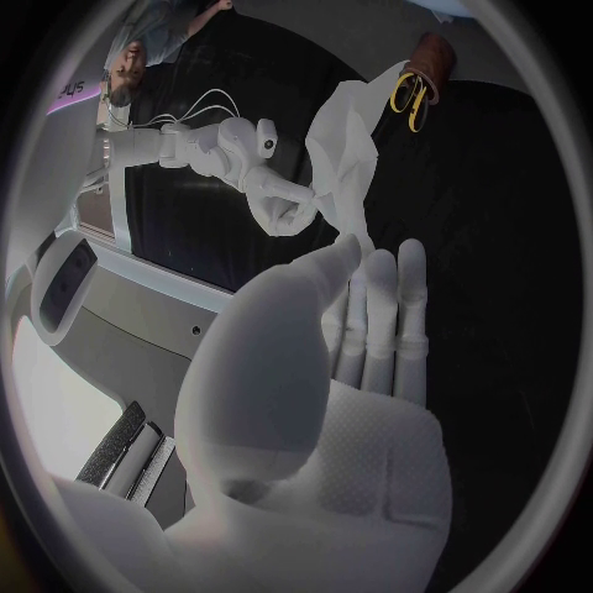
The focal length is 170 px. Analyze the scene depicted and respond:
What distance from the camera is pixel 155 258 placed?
1319 mm

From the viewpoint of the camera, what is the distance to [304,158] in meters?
0.98

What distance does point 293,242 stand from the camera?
134.7 centimetres

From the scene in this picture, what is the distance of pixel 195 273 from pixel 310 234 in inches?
45.68

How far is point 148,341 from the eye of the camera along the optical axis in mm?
991

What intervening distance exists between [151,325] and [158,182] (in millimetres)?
916

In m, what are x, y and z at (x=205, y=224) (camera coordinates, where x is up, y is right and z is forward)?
(0.478, -0.745, 1.188)

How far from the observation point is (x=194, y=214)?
1121mm

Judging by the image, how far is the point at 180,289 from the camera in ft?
4.58

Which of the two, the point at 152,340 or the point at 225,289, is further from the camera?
the point at 225,289

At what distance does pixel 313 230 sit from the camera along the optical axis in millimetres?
1242

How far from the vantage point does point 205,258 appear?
1.40 metres

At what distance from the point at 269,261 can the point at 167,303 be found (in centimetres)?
99.9

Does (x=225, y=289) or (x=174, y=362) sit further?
(x=225, y=289)

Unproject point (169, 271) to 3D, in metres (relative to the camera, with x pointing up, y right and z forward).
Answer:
(0.222, -1.310, 1.417)

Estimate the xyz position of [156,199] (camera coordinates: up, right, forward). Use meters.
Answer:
(0.639, -1.145, 0.979)

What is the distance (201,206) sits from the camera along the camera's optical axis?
3.589ft

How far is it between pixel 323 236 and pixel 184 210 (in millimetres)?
1095

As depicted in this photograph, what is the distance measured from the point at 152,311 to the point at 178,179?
89.8 centimetres

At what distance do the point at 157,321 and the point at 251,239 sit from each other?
0.98 m

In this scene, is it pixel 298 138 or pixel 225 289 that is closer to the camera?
pixel 298 138
